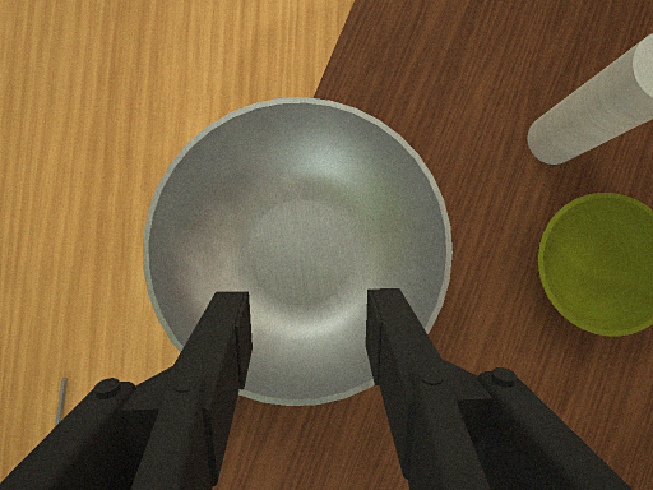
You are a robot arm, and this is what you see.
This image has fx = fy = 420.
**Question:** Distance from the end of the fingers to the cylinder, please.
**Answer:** 17.3 cm

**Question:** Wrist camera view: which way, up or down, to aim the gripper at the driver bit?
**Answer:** down

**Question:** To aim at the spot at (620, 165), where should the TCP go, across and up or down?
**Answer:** 19.5 cm to the right and 2.6 cm up

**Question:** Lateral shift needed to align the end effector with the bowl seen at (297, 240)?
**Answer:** 0.6 cm to the left

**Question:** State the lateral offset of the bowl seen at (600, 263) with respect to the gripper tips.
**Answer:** 17.5 cm to the right

